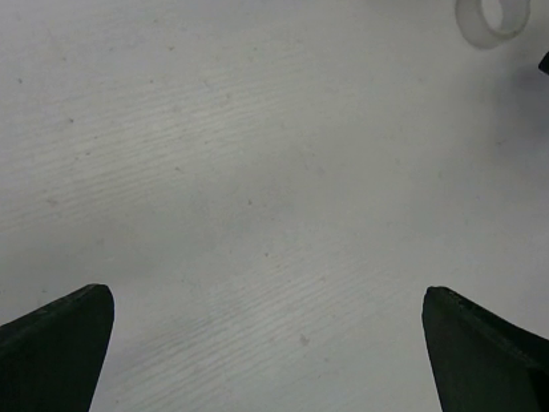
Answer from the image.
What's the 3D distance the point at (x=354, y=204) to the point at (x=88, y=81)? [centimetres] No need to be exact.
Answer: Looks like 16 centimetres.
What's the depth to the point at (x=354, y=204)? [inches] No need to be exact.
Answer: Close to 13 inches.
